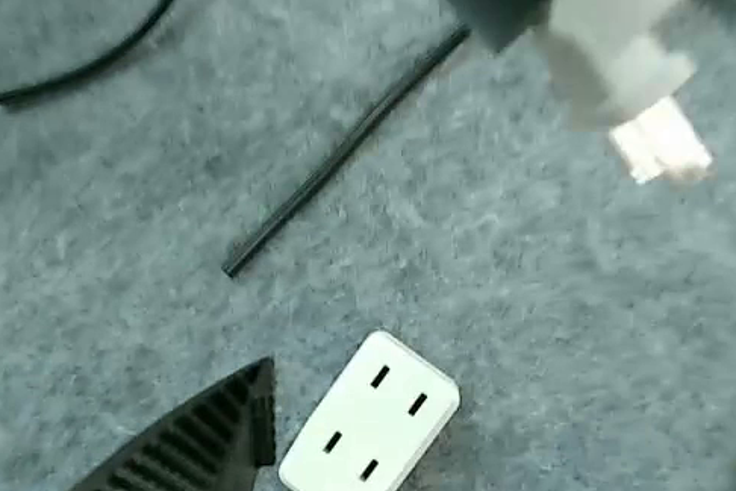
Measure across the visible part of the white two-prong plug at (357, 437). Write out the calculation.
Real size ≈ 2.8 cm
Endpoints: (317, 408), (406, 473)
Size in the image = sqrt((406 - 317)^2 + (473 - 408)^2) = 110 px
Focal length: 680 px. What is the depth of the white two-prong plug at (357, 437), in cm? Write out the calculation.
Distance from the camera = focal length * real size / size in the image = 680 * 2.8 / 110 = 17.3 cm
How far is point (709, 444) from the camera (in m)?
0.184
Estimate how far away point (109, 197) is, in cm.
21.3
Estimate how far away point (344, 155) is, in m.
0.203
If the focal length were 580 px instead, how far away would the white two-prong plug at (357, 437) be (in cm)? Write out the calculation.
Distance from the camera = focal length * real size / size in the image = 580 * 2.8 / 110 = 14.8 cm
